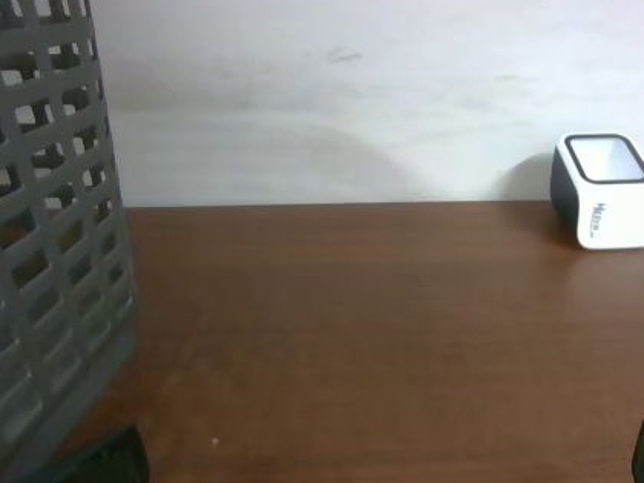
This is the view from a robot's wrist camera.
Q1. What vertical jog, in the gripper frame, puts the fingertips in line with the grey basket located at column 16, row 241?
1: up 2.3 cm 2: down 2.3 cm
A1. 2

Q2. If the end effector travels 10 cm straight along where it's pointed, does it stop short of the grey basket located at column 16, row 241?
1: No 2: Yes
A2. 2

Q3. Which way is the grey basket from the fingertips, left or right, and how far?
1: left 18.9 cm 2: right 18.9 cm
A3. 1

